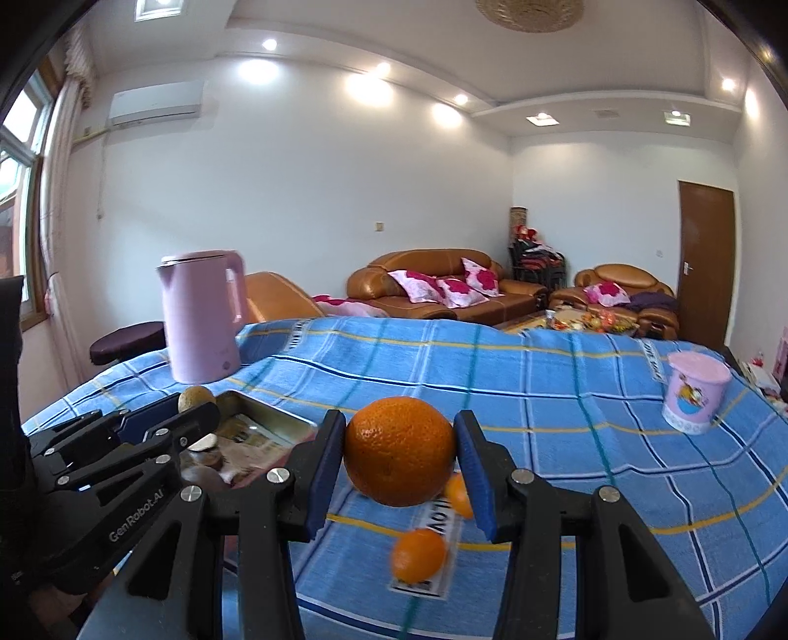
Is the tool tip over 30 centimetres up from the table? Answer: no
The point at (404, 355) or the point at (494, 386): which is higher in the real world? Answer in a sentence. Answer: Of the point at (404, 355) and the point at (494, 386), the point at (404, 355) is higher.
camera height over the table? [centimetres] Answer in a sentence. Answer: The camera is 20.1 centimetres above the table.
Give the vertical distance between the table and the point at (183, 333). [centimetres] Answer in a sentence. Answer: The point at (183, 333) is 8.6 centimetres above the table.
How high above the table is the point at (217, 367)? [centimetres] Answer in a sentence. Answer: Measured up from the table, the point at (217, 367) is at 1.8 centimetres.
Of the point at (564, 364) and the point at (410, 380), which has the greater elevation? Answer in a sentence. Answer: Of the point at (564, 364) and the point at (410, 380), the point at (564, 364) is higher.
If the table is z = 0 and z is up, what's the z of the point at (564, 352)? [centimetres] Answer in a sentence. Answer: The point at (564, 352) is 3.8 centimetres above the table.
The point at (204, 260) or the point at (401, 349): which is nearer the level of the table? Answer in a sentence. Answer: Of the point at (204, 260) and the point at (401, 349), the point at (401, 349) is lower.
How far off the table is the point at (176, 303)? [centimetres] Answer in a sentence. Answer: Relative to the table, the height of the point at (176, 303) is 13.8 centimetres.
